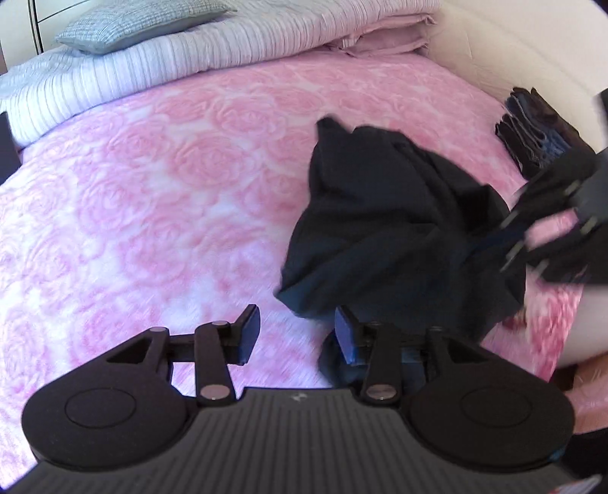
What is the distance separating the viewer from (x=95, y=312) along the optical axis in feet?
0.805

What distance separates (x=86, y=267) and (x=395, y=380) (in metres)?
0.354

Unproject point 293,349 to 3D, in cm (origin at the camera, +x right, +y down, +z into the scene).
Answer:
(-0.5, 10.4, 25.7)

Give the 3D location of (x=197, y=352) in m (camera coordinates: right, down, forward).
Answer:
(-0.031, 0.034, 0.078)

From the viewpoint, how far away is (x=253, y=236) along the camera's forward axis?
33.1cm

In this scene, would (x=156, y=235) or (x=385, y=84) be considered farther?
(x=385, y=84)

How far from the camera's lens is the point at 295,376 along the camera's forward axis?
9.44 inches

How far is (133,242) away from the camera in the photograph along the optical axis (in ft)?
0.996

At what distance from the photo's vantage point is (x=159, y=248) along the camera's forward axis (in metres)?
0.305

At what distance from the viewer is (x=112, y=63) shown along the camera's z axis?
0.413 m

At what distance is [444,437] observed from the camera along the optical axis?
0.138 ft

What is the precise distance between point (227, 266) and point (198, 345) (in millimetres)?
226

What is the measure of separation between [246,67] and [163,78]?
8.67 inches

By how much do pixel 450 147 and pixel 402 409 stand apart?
0.621 meters

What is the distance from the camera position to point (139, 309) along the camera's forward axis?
0.847ft

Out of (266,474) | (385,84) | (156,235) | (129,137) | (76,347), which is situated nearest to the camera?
(266,474)

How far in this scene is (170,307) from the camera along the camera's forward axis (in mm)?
266

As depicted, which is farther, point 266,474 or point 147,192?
point 147,192

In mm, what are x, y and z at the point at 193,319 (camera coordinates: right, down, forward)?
(-105, 78, 262)

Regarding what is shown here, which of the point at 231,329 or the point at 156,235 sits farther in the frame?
the point at 156,235

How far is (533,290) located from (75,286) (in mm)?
647

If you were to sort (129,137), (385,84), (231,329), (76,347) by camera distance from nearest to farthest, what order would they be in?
(231,329) < (76,347) < (129,137) < (385,84)

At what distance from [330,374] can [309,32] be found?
0.756 metres
